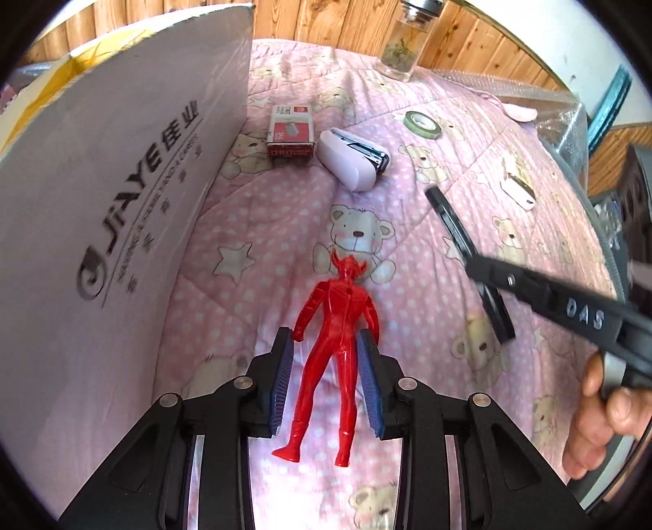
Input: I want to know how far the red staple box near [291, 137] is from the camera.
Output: 7.1 in
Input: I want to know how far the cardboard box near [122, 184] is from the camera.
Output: 2.6 in
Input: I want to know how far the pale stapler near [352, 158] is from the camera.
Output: 6.9 in
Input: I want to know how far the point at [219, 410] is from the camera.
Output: 2.5 in
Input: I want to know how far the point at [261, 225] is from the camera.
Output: 6.3 in
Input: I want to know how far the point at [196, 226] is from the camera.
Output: 6.0 in
